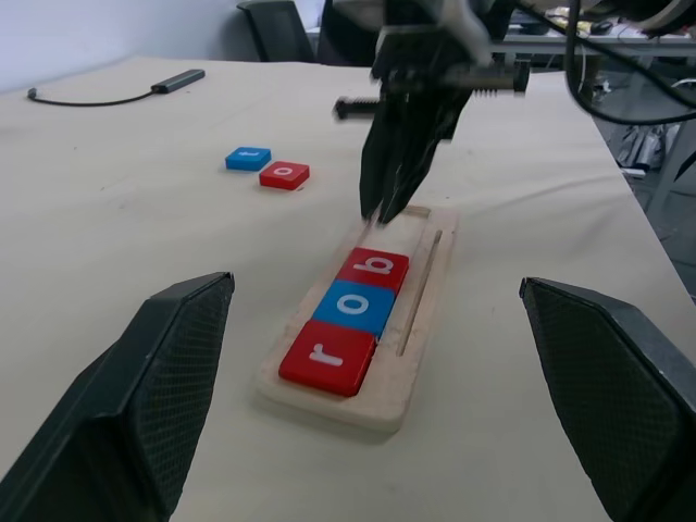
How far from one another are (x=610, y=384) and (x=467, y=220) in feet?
0.715

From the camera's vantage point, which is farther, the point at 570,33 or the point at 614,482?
the point at 570,33

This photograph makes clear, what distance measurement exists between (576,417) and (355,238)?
0.524 feet

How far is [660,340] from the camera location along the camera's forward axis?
67 millimetres

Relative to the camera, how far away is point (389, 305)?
188 mm

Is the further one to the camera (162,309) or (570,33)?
(570,33)

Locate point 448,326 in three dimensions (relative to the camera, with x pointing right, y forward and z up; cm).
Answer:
(4.8, 20.6, -3.1)

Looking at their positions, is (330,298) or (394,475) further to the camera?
(330,298)

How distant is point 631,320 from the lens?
0.072 metres

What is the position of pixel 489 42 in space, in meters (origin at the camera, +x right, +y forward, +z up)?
(0.077, 0.231, 0.119)

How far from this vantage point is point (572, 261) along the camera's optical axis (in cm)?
24.3

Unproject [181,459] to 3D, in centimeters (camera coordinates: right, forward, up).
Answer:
(-2.8, 7.1, -3.3)

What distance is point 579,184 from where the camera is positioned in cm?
32.9

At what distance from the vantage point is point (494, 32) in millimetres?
232

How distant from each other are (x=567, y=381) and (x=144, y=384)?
0.075 m

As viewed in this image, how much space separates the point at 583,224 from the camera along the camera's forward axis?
0.278 m

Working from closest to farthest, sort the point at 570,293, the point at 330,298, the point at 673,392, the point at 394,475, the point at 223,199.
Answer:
the point at 673,392
the point at 570,293
the point at 394,475
the point at 330,298
the point at 223,199

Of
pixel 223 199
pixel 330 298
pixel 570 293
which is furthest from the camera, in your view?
pixel 223 199

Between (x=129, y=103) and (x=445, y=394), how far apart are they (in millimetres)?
558

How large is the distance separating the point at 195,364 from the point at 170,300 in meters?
0.012

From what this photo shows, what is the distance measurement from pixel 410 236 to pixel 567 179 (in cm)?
17.9

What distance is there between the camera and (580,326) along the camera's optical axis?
0.079 meters

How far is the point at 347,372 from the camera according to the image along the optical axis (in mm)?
154
